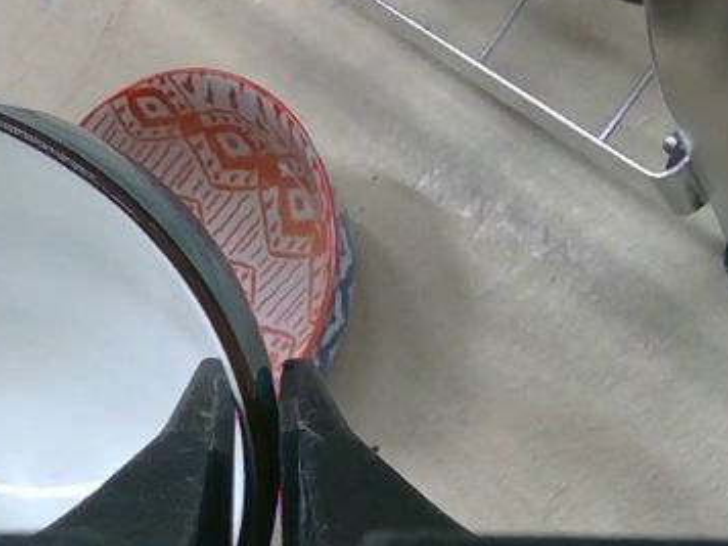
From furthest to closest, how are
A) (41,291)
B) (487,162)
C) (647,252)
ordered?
(487,162) > (647,252) > (41,291)

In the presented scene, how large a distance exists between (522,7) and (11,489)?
0.201m

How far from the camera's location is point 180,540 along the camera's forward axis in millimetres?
73

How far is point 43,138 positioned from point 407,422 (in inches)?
6.73

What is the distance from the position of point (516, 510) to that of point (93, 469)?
132 mm

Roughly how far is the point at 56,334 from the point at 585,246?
15.5cm

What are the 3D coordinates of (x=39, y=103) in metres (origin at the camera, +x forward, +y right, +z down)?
(0.367, -0.138, -0.072)

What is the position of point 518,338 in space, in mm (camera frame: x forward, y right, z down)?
(255, 42, 18)

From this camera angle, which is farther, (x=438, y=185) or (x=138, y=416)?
(x=438, y=185)

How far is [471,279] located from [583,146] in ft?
0.159

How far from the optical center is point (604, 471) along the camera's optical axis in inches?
9.36

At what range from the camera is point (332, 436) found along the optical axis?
4.17 inches

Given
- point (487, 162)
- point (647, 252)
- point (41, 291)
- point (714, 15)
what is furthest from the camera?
point (487, 162)

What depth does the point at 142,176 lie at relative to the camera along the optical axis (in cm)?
12.9

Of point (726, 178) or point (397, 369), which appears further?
point (397, 369)

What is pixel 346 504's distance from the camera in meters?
0.086

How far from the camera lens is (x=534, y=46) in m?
0.269

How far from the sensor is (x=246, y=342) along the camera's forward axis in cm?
12.6

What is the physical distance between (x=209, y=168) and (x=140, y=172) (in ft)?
0.495

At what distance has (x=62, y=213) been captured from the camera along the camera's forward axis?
132 millimetres

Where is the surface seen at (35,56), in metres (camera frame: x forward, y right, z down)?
(0.374, -0.143, -0.094)

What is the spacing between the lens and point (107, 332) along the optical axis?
0.472ft
